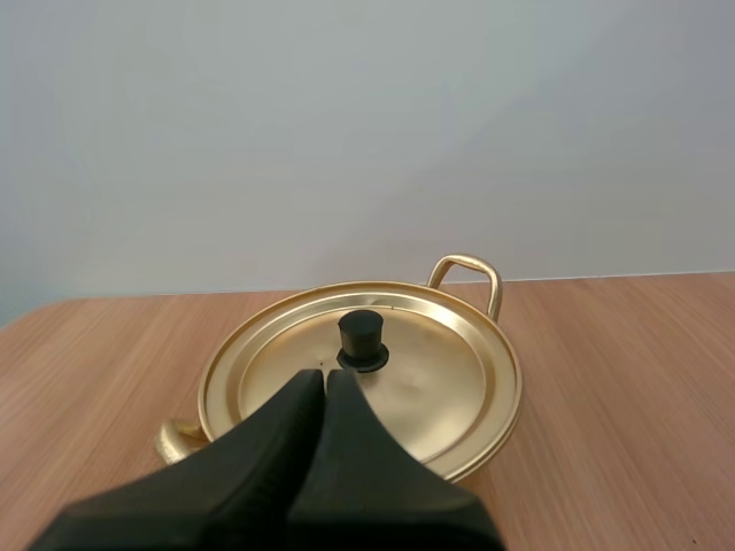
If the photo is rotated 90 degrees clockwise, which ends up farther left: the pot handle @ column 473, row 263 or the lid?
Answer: The lid.
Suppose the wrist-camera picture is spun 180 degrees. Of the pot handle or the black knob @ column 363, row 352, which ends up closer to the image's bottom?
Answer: The pot handle.
